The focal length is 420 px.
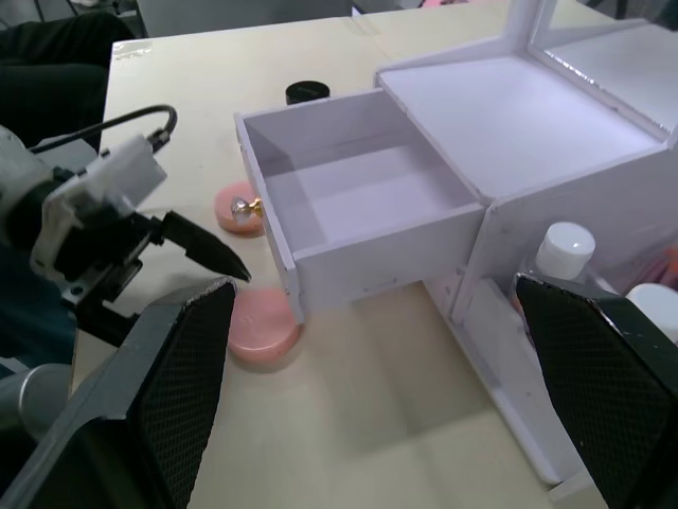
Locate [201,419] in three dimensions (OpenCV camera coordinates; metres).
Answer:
(-0.026, 0.031, 0.077)

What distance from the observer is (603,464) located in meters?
0.071

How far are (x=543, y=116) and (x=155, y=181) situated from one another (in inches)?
9.37

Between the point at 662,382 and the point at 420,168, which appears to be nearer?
the point at 662,382

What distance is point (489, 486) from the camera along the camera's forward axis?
22.5cm

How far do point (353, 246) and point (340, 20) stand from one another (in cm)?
63.6

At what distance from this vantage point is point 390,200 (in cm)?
27.4

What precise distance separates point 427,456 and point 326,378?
76mm

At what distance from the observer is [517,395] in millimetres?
233

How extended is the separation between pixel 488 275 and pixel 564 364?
0.557 ft

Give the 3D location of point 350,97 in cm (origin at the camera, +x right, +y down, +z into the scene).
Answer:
(0.7, -10.9, 29.3)

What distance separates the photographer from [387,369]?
10.75 inches

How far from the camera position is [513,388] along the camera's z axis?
0.236 m

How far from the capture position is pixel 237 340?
27.5 cm

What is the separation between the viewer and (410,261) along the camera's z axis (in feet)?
0.725

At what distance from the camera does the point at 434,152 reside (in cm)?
30.0

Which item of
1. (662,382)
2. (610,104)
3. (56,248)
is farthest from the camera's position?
(610,104)

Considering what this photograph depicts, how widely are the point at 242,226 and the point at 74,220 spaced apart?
0.489 feet

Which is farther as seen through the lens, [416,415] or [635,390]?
[416,415]

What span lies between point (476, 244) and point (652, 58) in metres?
0.221

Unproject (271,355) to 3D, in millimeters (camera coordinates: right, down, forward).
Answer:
(-45, 68, 273)

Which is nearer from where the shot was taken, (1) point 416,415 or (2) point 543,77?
(1) point 416,415

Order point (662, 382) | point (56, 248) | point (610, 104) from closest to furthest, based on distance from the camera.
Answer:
point (662, 382), point (56, 248), point (610, 104)
